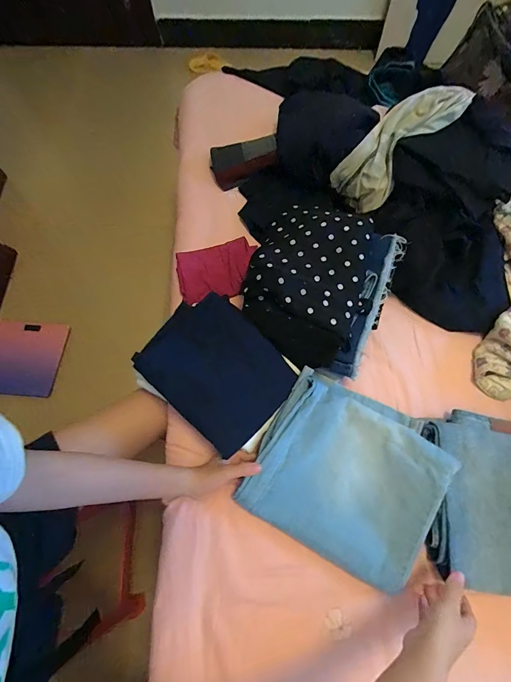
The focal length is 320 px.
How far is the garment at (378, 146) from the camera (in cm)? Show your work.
Edge pixels: (459, 86), (350, 206)
Physical size ≈ 32.2 cm
Apparent size = √((459 - 350)² + (206 - 86)²) = 162 px
Distance = focal length × physical size / apparent size = 320 × 32.2 / 162 = 63.6 cm
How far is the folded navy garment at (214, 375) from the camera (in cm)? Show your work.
Edge pixels: (163, 325), (267, 425)
Physical size ≈ 23.3 cm
Apparent size = √((267 - 163)² + (425 - 325)²) = 144 px
Distance = focal length × physical size / apparent size = 320 × 23.3 / 144 = 51.8 cm
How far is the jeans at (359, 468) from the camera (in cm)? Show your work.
Edge pixels: (262, 437), (432, 522)
Physical size ≈ 29.7 cm
Apparent size = √((432 - 262)² + (522 - 437)²) = 190 px
Distance = focal length × physical size / apparent size = 320 × 29.7 / 190 = 50.0 cm
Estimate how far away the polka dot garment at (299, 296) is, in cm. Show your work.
Edge pixels: (300, 206), (300, 368)
Physical size ≈ 28.2 cm
Apparent size = 368 - 206 = 162 px
Distance = focal length × physical size / apparent size = 320 × 28.2 / 162 = 55.7 cm
